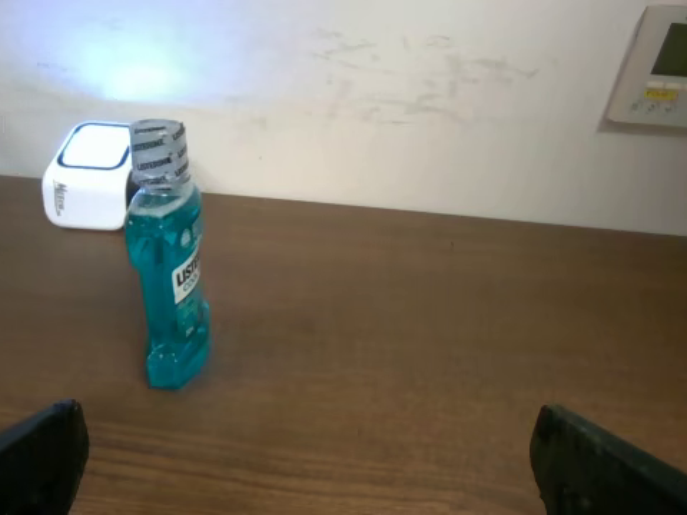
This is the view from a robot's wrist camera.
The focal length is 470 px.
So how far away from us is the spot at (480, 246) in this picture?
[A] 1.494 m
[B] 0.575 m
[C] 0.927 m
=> B
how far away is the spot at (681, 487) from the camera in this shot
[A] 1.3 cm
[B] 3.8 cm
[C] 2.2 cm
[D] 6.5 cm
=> D
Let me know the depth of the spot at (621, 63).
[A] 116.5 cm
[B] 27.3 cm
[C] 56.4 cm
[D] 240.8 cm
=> C
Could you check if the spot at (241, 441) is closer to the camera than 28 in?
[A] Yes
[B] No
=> A
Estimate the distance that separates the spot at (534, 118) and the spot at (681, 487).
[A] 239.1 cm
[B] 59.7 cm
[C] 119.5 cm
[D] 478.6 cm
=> B
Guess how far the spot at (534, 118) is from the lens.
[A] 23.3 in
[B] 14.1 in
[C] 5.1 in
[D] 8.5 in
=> A
